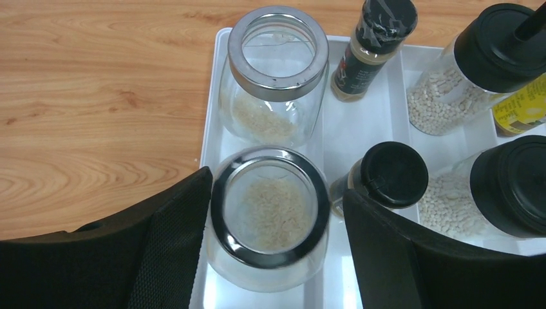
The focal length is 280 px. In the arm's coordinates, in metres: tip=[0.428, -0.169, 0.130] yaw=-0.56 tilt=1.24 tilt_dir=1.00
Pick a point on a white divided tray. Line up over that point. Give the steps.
White divided tray: pixel (360, 123)
Going straight down, the gripper lands at: (276, 194)
Error right in the picture ~ 0.089 m
Error up in the picture ~ 0.102 m
Picture right, in the arm's axes = (cos(yaw), sin(yaw)) = (cos(-0.56), sin(-0.56)) = (0.847, -0.531)
Picture up, in the arm's axes = (-sin(yaw), cos(yaw)) = (0.531, 0.847)
Move = error right * picture right + error up * picture up = 0.089 * (0.847, -0.531) + 0.102 * (0.531, 0.847) = (0.130, 0.039) m
New position = tip + move = (0.428, -0.169) + (0.130, 0.039) = (0.558, -0.130) m
Length of the move = sqrt(0.130**2 + 0.039**2) = 0.136 m
Already lined up (within 0.02 m)? 0.136 >= 0.02, so no
